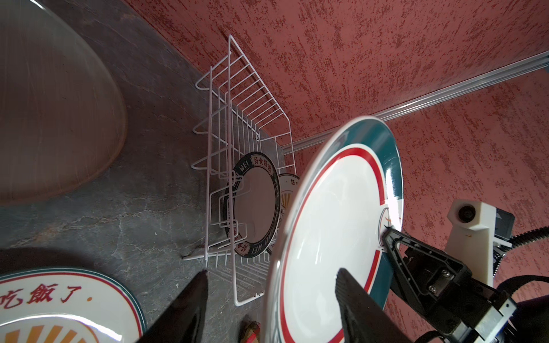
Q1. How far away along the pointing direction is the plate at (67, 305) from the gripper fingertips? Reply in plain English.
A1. The approach depth from the fingertips to the plate at (67, 305) is about 4.3 cm.

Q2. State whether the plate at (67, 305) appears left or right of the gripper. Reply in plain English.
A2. The plate at (67, 305) is positioned to the gripper's left.

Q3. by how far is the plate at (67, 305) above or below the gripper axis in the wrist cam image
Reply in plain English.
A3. According to the wrist camera, the plate at (67, 305) sits relative to the claw's center line at 9.6 cm down.

